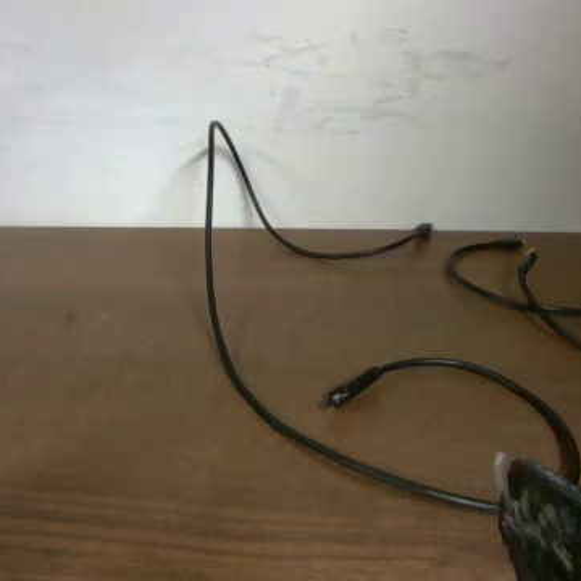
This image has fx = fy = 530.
* **the small plug at <359, 384> lateral offset from the gripper axis:** 7 cm right
* **the small plug at <359, 384> along-axis offset from the gripper tips:** 23 cm
